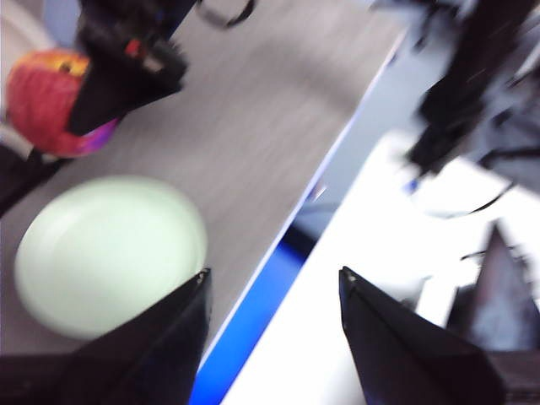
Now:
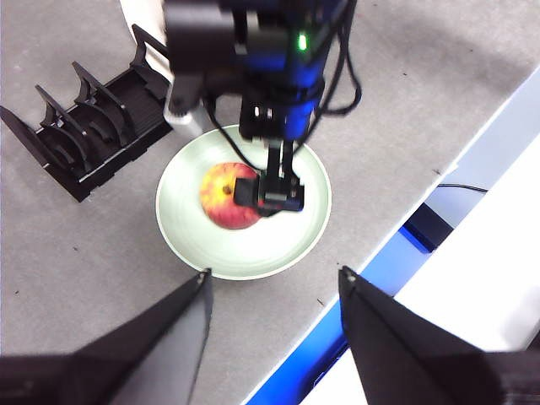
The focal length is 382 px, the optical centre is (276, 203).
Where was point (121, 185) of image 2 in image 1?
out of view
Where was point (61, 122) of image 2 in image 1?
out of view
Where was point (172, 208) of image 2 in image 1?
[36, 281]
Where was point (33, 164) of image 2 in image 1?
out of view
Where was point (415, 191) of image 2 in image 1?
[276, 225]
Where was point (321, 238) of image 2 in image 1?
hidden
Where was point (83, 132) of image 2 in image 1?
out of view
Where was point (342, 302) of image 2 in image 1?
on the gripper
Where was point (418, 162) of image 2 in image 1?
[274, 199]
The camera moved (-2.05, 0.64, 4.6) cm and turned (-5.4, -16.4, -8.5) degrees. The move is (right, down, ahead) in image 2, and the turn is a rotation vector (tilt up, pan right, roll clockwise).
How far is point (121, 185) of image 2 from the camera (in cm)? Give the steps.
Same point in image 1: out of view, so can't triangulate
Depth by eye ≈ 47.9 cm
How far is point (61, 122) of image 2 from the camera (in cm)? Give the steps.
Same point in image 1: out of view, so can't triangulate
Depth by eye ≈ 49.5 cm
